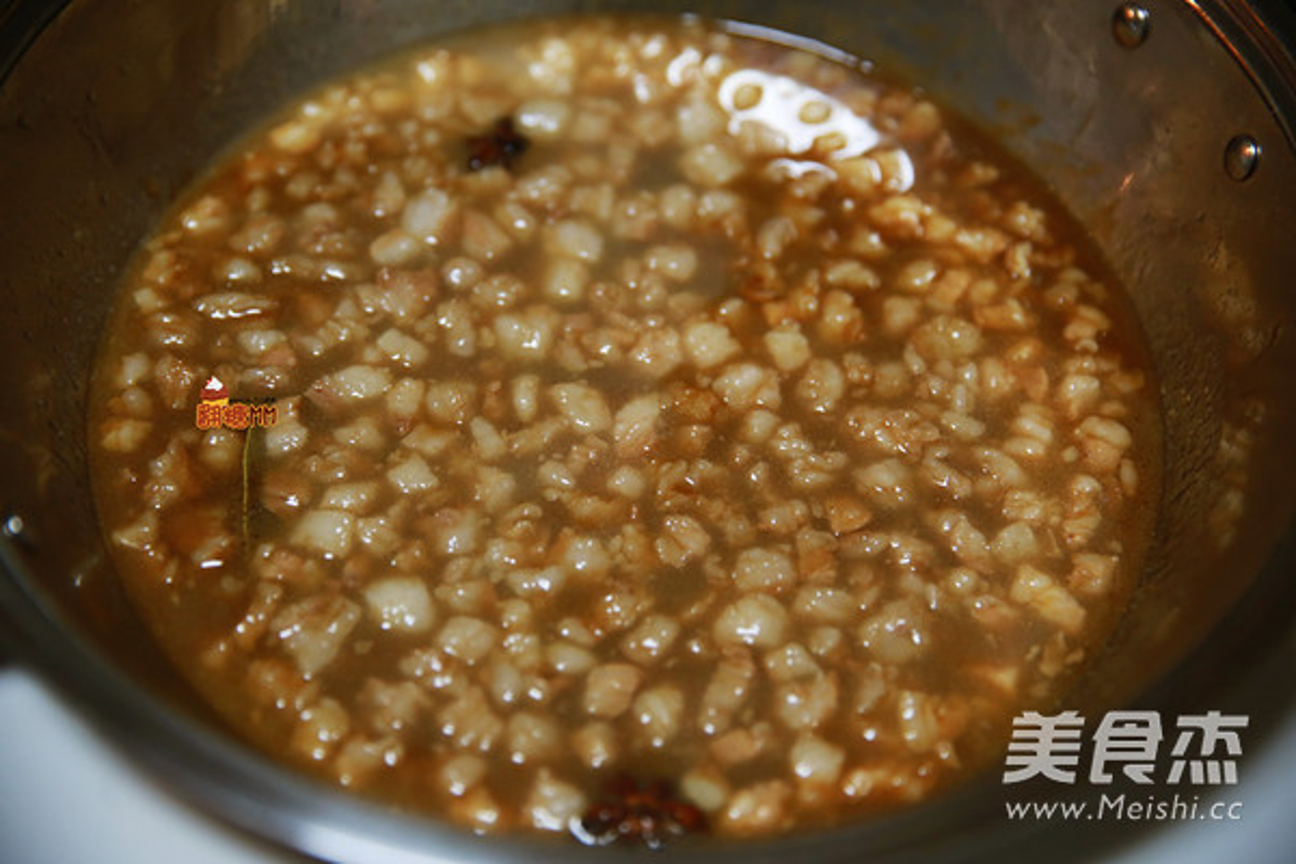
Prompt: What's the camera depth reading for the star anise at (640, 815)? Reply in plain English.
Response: Looking through the camera, the star anise at (640, 815) is about 47.4 cm away.

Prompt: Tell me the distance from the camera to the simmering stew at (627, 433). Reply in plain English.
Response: From where the picture was taken, the simmering stew at (627, 433) is about 54.7 cm away.

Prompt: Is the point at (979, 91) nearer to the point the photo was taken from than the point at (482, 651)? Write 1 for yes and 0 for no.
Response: 0

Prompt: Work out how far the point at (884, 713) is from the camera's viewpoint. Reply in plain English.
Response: The distance from the camera to the point at (884, 713) is 49.9 cm.

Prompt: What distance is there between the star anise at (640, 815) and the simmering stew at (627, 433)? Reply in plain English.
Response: The straight-line distance between the star anise at (640, 815) and the simmering stew at (627, 433) is 11.4 cm.

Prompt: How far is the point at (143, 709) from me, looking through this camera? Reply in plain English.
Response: The distance from the camera to the point at (143, 709) comes out to 44.1 cm.

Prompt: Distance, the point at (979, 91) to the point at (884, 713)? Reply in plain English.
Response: distance from the point at (979, 91) to the point at (884, 713) is roughly 23.6 cm

